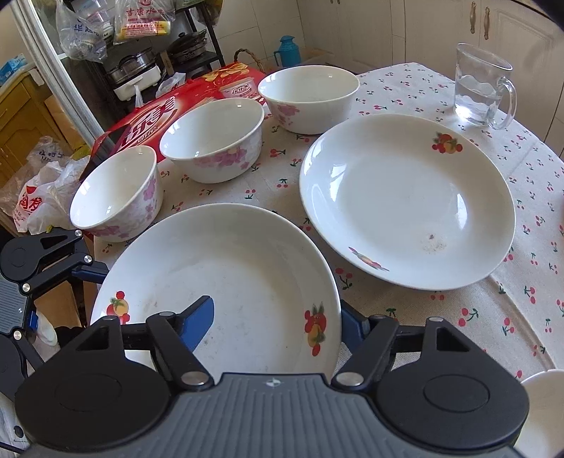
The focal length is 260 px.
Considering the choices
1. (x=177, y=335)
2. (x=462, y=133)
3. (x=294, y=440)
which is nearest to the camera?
(x=294, y=440)

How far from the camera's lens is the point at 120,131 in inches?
17.99

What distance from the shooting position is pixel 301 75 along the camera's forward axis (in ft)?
0.896

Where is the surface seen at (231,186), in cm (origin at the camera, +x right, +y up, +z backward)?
(-4.1, 5.5, -25.3)

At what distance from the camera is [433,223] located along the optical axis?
7.29 inches

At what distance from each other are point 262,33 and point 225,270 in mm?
1744

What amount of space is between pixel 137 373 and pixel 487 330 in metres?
0.203

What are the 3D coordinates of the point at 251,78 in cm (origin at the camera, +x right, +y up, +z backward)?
(-4.4, 33.3, -46.0)

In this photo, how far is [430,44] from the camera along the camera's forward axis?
2.367 ft

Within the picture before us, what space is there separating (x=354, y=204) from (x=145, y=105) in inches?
22.50

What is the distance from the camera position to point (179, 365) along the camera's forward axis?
0.061 m

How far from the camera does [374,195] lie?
21.2 centimetres

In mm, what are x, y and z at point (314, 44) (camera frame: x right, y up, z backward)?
(280, 1330, -1385)

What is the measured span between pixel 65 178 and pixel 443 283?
2.680ft

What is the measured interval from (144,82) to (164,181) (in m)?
1.004

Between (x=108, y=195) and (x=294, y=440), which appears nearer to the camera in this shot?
(x=294, y=440)

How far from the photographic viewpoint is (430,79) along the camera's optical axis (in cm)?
31.3

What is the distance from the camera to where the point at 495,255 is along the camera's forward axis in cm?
13.0

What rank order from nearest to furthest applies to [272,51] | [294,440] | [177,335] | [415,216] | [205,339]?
1. [294,440]
2. [177,335]
3. [205,339]
4. [415,216]
5. [272,51]

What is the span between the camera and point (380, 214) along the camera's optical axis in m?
0.200

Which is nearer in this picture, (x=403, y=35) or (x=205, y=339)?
(x=205, y=339)

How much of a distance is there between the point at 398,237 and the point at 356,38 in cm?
145.6

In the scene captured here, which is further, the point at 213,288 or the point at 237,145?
the point at 237,145
